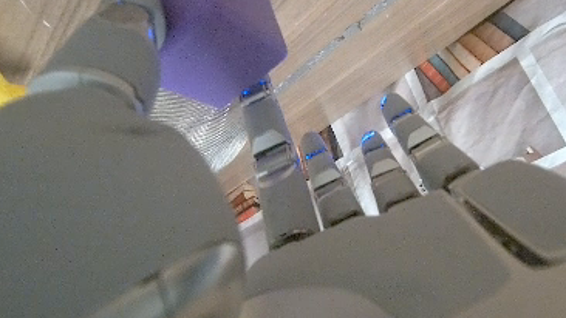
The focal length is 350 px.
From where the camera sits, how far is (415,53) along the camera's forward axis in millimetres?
499

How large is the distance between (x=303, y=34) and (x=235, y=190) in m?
0.593

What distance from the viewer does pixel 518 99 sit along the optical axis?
444mm

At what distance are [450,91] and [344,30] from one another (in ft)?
0.882

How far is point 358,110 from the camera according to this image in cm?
64.0

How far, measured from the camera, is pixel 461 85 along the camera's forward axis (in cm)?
50.1

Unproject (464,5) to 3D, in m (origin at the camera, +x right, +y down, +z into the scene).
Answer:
(0.232, -0.181, 0.401)

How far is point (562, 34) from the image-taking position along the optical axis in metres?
0.401

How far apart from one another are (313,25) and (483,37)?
1.048ft

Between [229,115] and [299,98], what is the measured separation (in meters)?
0.181

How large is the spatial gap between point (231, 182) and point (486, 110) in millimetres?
536

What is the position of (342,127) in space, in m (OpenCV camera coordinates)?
(0.120, -0.058, 0.669)

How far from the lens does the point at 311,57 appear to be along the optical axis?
37.8 centimetres

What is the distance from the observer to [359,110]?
2.096 ft

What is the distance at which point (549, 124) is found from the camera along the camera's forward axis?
1.384 feet

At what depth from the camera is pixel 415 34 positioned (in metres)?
0.429

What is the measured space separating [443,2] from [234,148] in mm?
282

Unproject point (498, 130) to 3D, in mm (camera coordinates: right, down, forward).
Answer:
(321, -39, 468)
